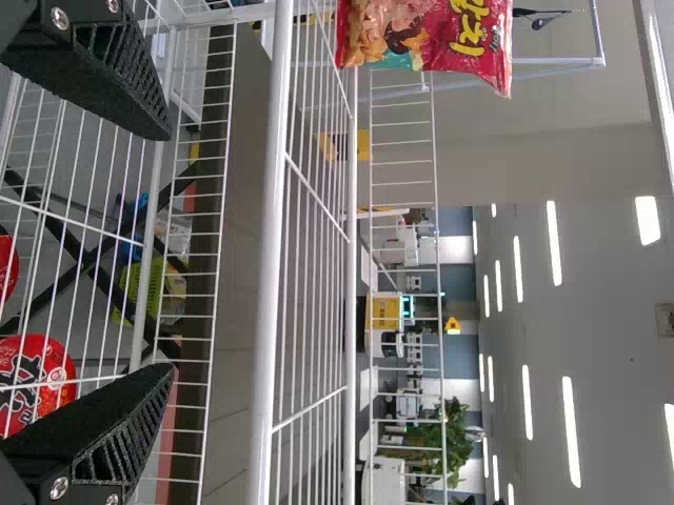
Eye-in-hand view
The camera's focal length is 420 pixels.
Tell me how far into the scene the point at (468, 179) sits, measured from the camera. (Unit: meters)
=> Roughly 1.898m from the viewpoint.
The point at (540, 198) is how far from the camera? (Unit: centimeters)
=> The depth is 208.6cm.
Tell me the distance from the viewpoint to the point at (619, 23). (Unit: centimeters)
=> Close to 151.1cm.
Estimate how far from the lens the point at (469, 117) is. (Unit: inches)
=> It's roughly 61.5in from the lens.
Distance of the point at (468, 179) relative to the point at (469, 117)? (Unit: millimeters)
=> About 393mm, straight-line.
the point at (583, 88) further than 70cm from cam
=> yep
